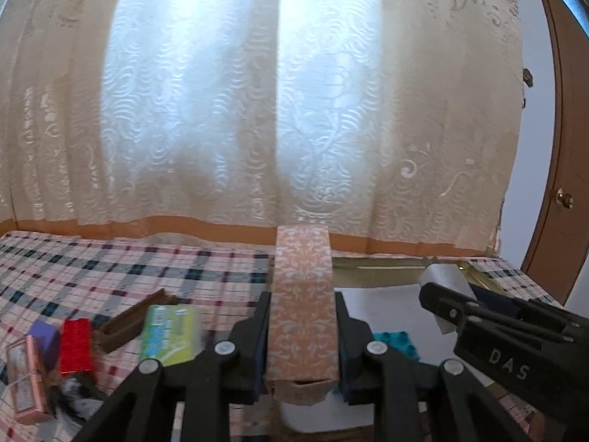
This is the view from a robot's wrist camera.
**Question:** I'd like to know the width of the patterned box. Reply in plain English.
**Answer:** The breadth of the patterned box is about 25 millimeters.

